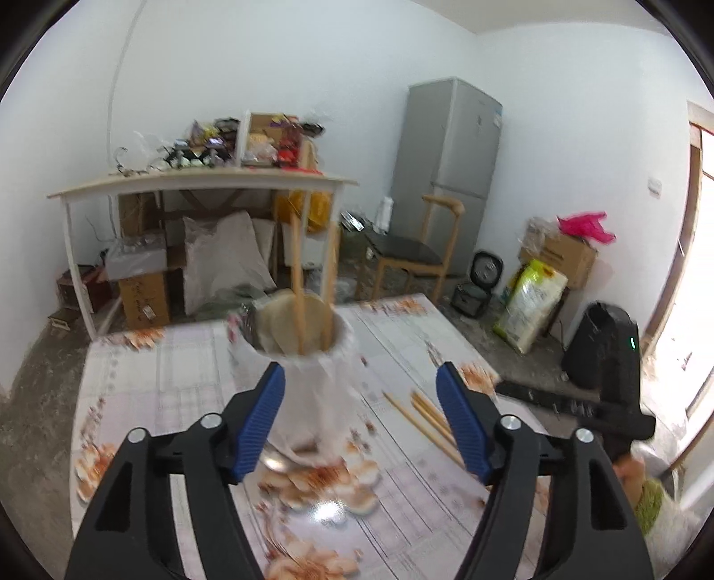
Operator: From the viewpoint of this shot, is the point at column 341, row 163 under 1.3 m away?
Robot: No
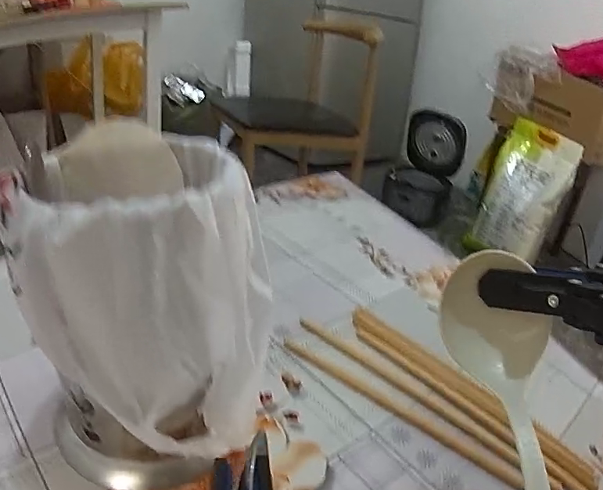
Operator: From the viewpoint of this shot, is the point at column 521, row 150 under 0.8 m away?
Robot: No
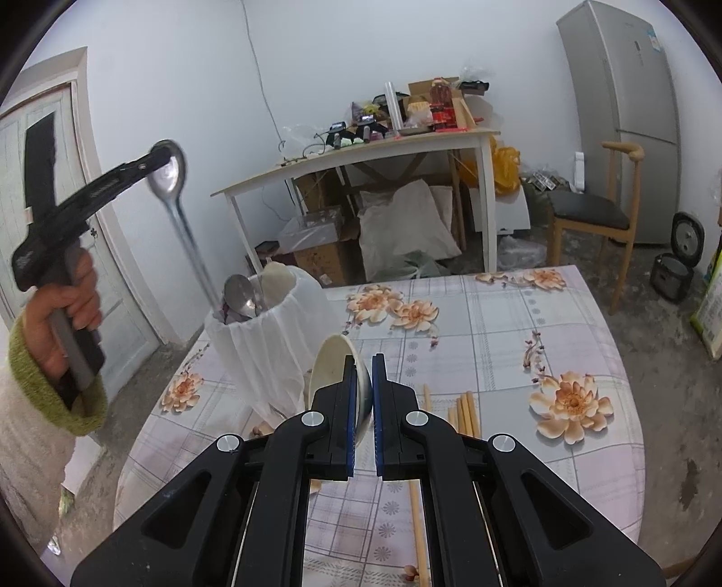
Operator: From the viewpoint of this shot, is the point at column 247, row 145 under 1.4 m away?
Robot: No
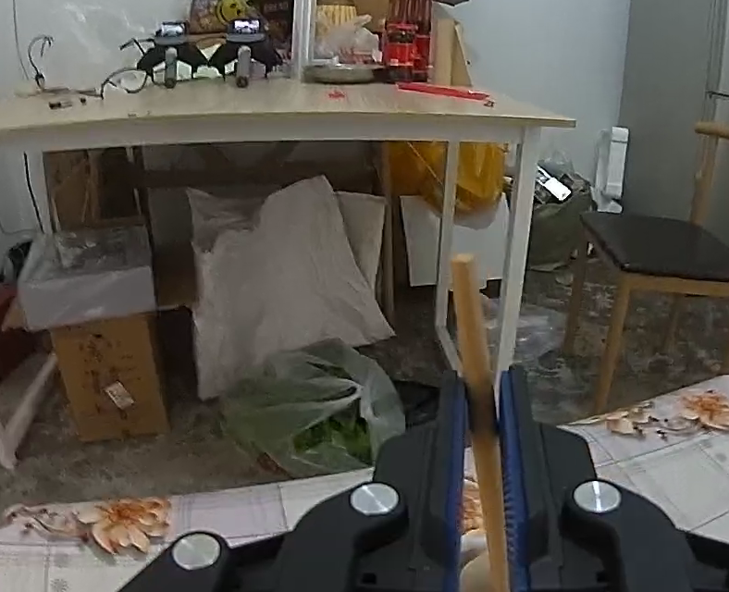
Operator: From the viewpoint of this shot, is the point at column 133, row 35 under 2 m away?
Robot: Yes
